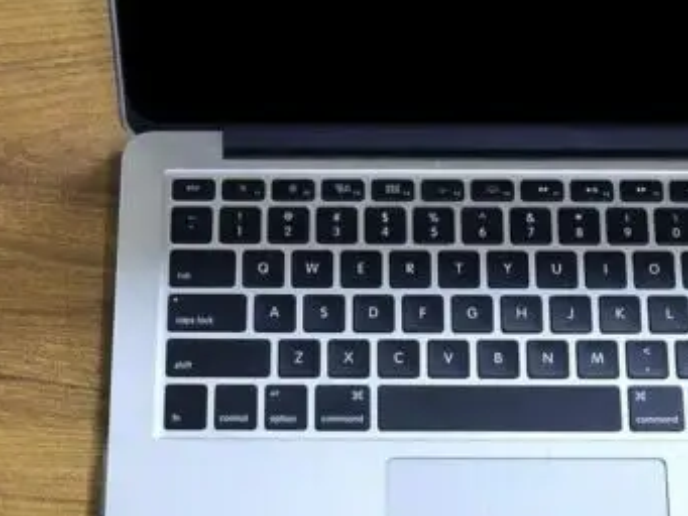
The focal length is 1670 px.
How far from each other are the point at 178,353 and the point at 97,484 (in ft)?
0.19

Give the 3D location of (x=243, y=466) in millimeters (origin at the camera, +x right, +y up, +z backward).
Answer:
(-38, -78, -629)

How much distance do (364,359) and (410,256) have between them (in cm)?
5

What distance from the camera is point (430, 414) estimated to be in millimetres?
637

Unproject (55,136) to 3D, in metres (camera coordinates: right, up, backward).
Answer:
(-0.12, 0.05, -0.71)

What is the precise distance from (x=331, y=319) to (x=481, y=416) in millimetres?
69

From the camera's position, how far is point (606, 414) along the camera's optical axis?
25.1 inches

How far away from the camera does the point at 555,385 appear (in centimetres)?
64

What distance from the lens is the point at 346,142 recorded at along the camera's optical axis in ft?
2.22

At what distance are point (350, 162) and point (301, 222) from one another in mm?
33

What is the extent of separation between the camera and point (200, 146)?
68 centimetres

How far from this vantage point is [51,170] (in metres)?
0.70

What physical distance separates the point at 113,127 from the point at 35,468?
0.50 feet

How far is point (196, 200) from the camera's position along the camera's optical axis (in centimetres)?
67

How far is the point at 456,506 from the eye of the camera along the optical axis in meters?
0.63

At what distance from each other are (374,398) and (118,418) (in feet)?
0.32

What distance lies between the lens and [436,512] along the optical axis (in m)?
0.63

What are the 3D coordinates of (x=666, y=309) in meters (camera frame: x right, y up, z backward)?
(0.13, -0.02, -0.65)
